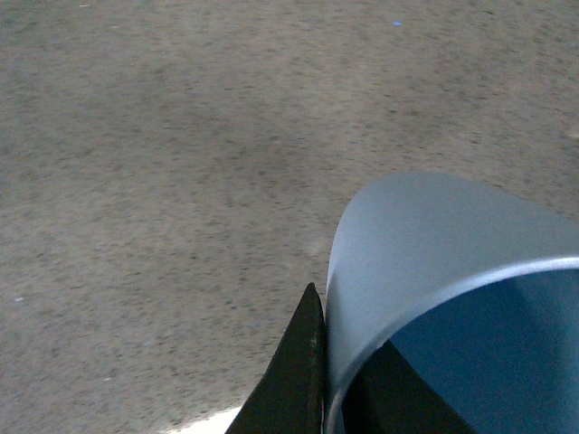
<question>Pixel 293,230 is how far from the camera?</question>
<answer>The range from the camera to pixel 293,230 is 25.7 cm.</answer>
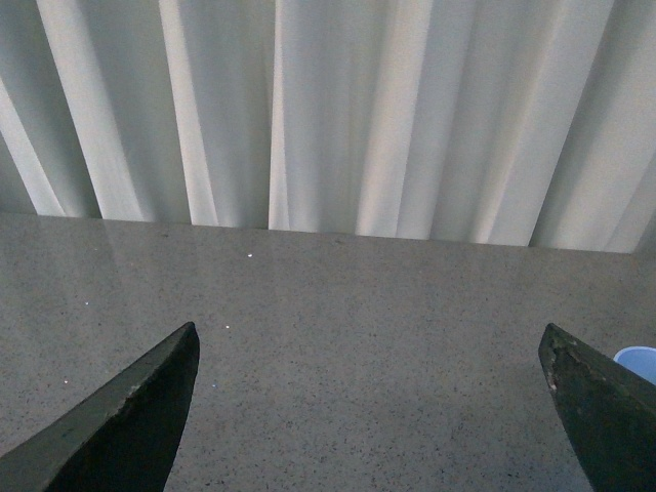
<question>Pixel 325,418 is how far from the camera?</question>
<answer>The range from the camera to pixel 325,418 is 38.1 cm.</answer>
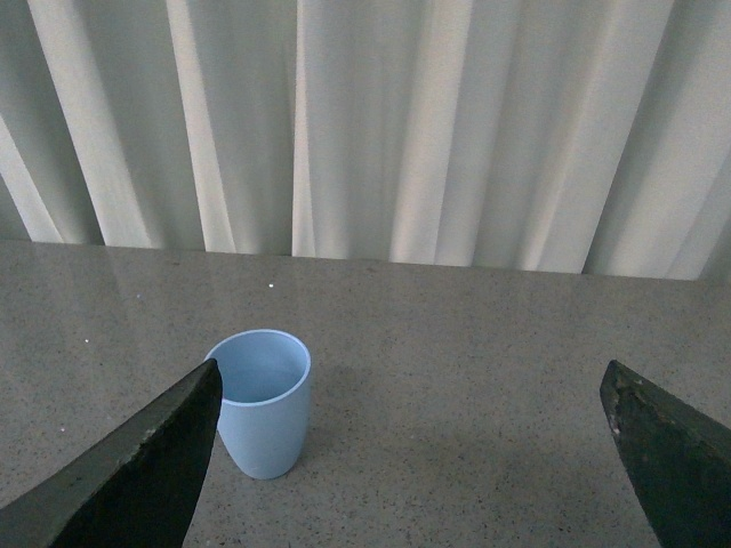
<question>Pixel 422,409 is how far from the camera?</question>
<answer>The range from the camera to pixel 422,409 is 43.6 cm.</answer>
